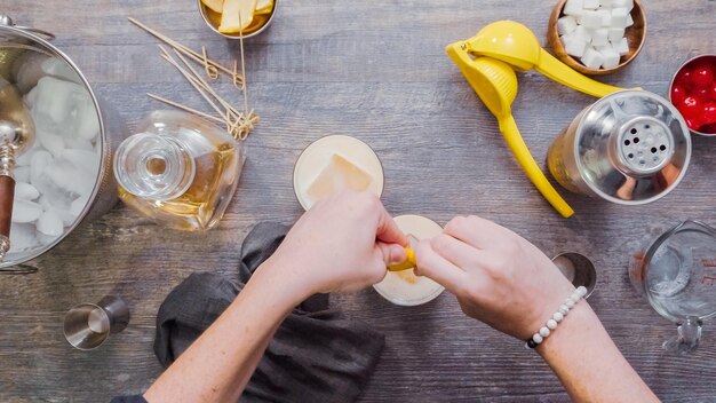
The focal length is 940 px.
Which of the pearl bracelet and the metal jigger at pixel (95, 322) is the camera farther from?
(a) the metal jigger (b) the pearl bracelet
Answer: a
What's the distance from my viewpoint to the stainless steel cocktail shaker?
(a) 0.796 m (b) 1.415 m
Answer: a
the depth at pixel (679, 211)?
(a) 3.160 m (b) 0.891 m (c) 0.473 m (d) 1.678 m
Answer: b
distance the pearl bracelet at pixel (556, 317) and the metal jigger at pixel (95, 322)
(a) 0.641 m (b) 0.427 m
Answer: b
Tell me the distance from the viewpoint to pixel (60, 346).
(a) 0.897 m (b) 0.437 m (c) 0.213 m (d) 0.104 m
Answer: a
Calculate the distance from pixel (31, 171) to the stainless steel cocktail shaker at pixel (622, 149).
(a) 0.517 m (b) 0.764 m (c) 1.666 m (d) 1.128 m
Answer: a
